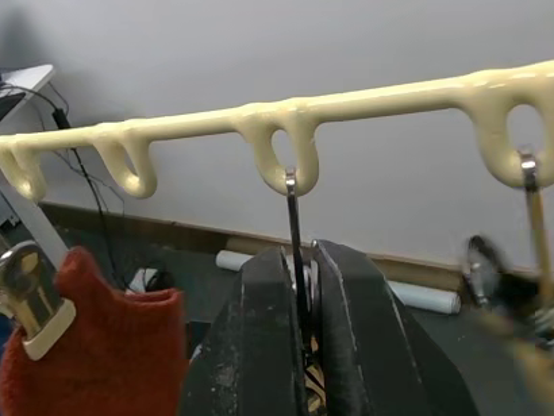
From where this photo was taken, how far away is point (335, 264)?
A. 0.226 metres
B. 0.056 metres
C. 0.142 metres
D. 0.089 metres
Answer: D. 0.089 metres
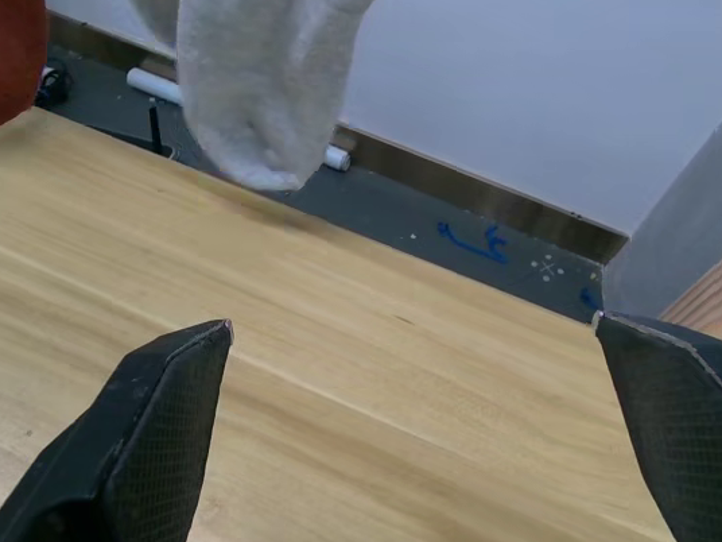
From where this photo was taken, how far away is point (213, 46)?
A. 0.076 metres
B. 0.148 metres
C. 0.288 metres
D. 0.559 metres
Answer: C. 0.288 metres
